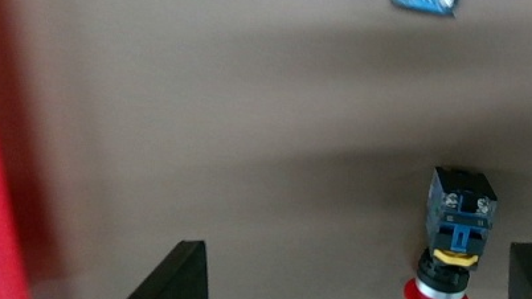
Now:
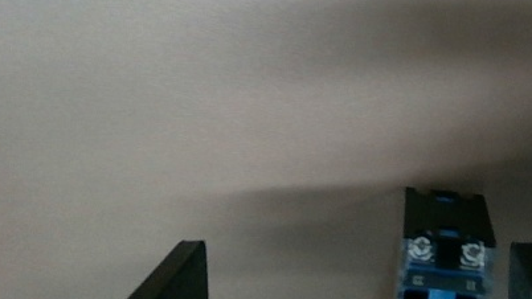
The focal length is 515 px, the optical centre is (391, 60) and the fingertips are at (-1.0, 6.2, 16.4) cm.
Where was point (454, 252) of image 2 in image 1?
[472, 203]
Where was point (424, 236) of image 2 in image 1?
[454, 193]
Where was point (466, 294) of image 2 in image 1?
[476, 228]
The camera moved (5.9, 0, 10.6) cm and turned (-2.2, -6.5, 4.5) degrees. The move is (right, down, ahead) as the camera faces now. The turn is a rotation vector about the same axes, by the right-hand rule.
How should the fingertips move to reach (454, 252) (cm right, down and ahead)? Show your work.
Same point in image 1: (472, 203)
Lens distortion: small
Without the rotation = (472, 203) rotated by (2.2, 6.5, -4.5) degrees = (543, 176)
Disparity in x = 543 - 454 = 89 px
Pixels from centre = 543 - 391 = 152 px
Depth = (focal length * move right - pixels from centre * move ahead) / disparity = (515 * 5.9 - 152 * 10.6) / 89 = (3038.5 - 1611.2) / 89 = 1427.3 / 89 = 16.0 cm
Right of the camera = (x - centre x) * depth / focal length = (454 - 391) * 16.0 / 515 = 2.0 cm
Down from the camera = (y - centre y) * depth / focal length = (252 - 60) * 16.0 / 515 = 6.0 cm
From the fingertips = (right, down, depth) - fingertips = (2.0, 6.0, 16.0) - (-1.0, 6.2, 16.4) = (3.0, -0.2, -0.4) cm
Between the fingers? maybe
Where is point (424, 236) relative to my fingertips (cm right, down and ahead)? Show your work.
Same point in image 1: (454, 193)
Lens distortion: small
Without the rotation = (454, 193) rotated by (2.2, 6.5, -4.5) degrees = (523, 167)
Disparity in x = 523 - 424 = 99 px
Pixels from centre = 523 - 391 = 132 px
Depth = (focal length * move right - pixels from centre * move ahead) / disparity = (515 * 5.9 - 132 * 10.6) / 99 = (3038.5 - 1399.2) / 99 = 1639.3 / 99 = 16.6 cm
Right of the camera = (x - centre x) * depth / focal length = (424 - 391) * 16.6 / 515 = 1.1 cm
Down from the camera = (y - centre y) * depth / focal length = (236 - 60) * 16.6 / 515 = 5.7 cm
From the fingertips = (right, down, depth) - fingertips = (1.1, 5.7, 16.6) - (-1.0, 6.2, 16.4) = (2.1, -0.5, 0.2) cm
Between the fingers? maybe
